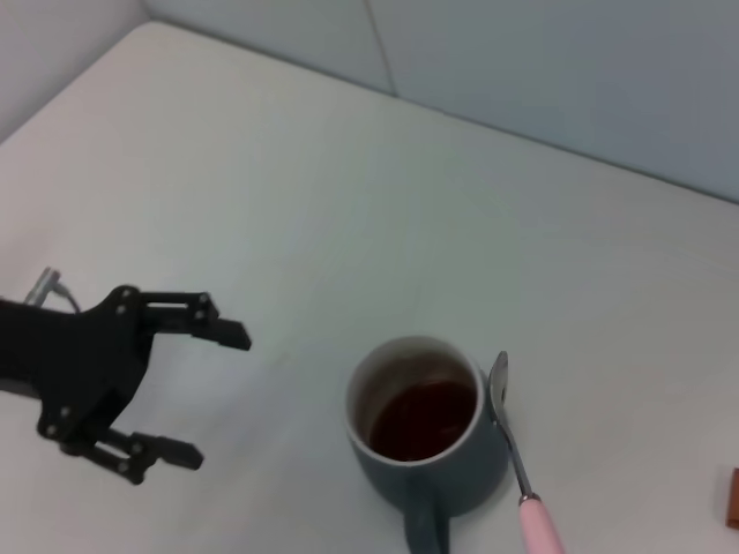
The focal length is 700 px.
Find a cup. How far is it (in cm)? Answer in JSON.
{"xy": [437, 487], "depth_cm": 37.0}
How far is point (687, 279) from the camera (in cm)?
47.0
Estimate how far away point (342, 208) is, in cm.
58.9
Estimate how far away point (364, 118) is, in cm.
64.9
